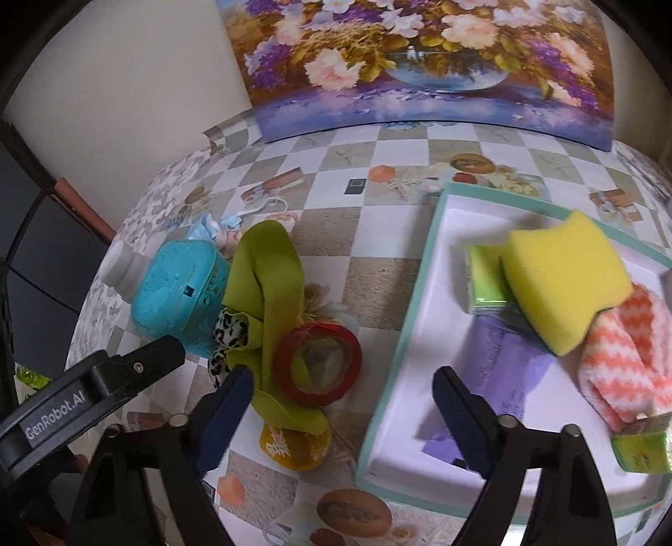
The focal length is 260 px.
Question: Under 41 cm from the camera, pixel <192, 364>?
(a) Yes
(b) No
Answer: (a) Yes

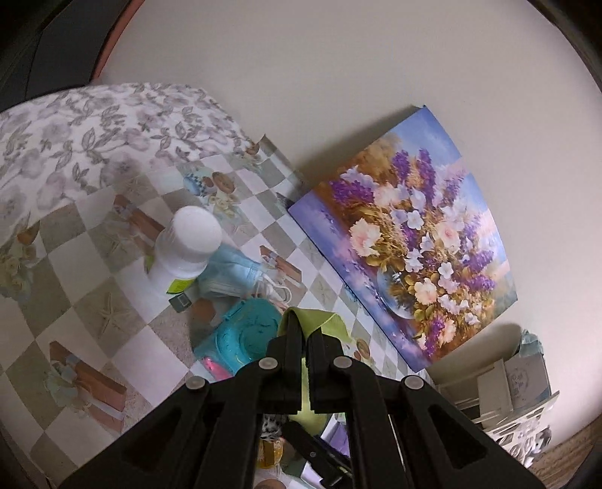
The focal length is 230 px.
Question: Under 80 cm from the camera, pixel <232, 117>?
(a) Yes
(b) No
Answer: (a) Yes

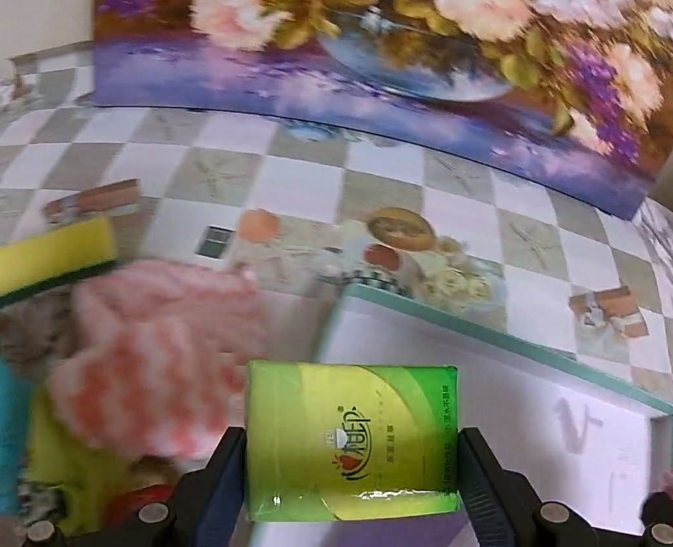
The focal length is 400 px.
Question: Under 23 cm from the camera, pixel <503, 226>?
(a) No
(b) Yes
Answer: (a) No

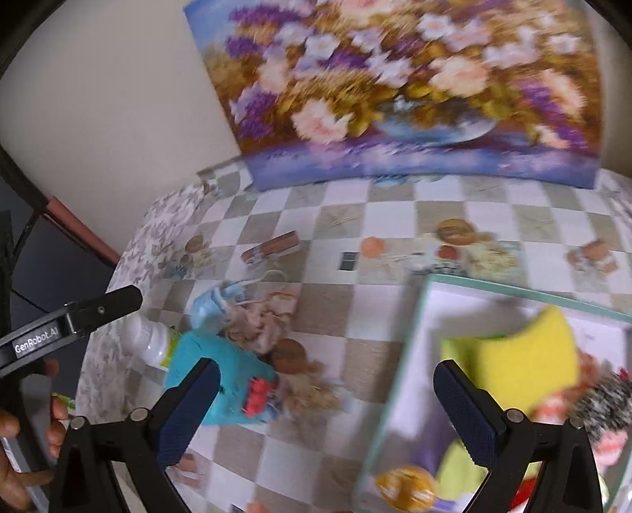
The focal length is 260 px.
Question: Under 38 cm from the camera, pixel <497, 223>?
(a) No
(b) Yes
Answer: (b) Yes

